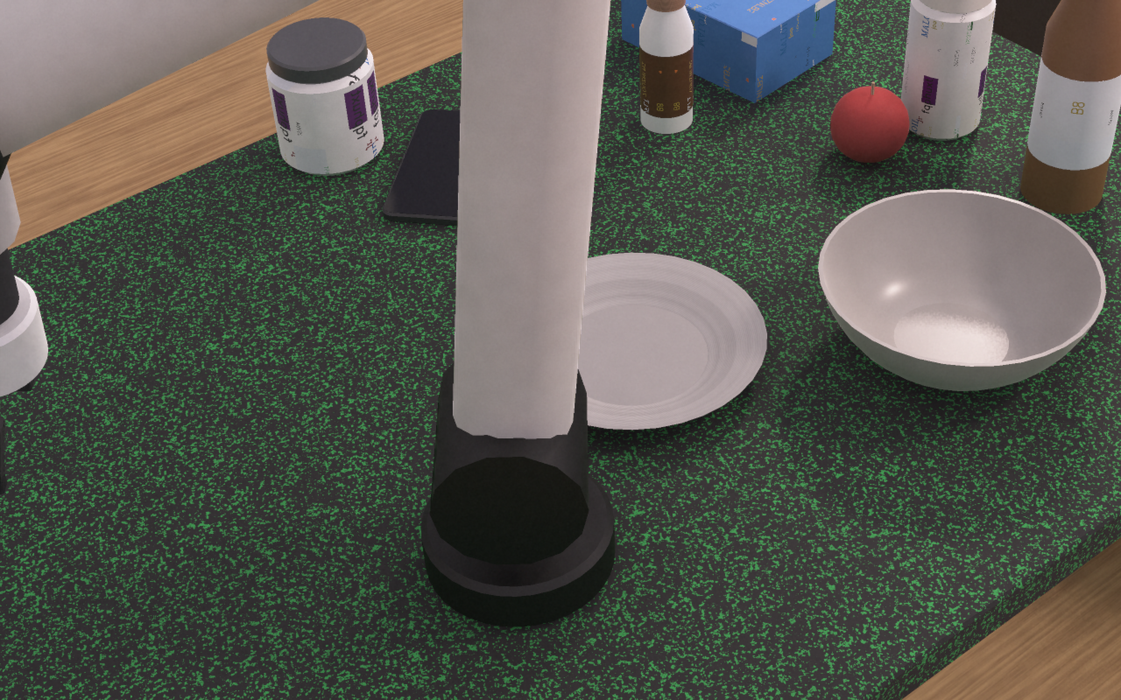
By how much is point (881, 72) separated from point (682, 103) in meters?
0.187

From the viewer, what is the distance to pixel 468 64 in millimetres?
798

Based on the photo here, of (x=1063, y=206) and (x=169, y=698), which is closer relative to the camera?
(x=169, y=698)

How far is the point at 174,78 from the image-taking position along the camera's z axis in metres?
2.631

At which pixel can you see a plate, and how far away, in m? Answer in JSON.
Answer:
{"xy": [664, 340], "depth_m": 1.183}

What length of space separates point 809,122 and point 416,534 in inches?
20.55

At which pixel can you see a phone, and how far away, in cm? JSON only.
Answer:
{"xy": [428, 172], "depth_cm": 133.8}

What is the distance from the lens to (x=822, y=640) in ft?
3.238

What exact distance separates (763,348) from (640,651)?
25.3 centimetres

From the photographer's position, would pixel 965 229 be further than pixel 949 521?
Yes

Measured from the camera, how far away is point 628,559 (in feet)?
3.412

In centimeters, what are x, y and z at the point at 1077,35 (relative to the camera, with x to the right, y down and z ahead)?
(35.6, -21.7, 118.5)

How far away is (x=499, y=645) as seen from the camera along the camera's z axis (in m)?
0.995

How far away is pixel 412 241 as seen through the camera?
50.67 inches

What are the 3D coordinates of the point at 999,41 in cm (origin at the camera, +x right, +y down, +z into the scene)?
(37.2, -26.2, 145.9)

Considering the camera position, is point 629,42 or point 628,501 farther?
point 629,42

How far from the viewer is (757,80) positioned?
139.1 cm

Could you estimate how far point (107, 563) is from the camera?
3.466 ft

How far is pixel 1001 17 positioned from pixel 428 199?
0.748 metres
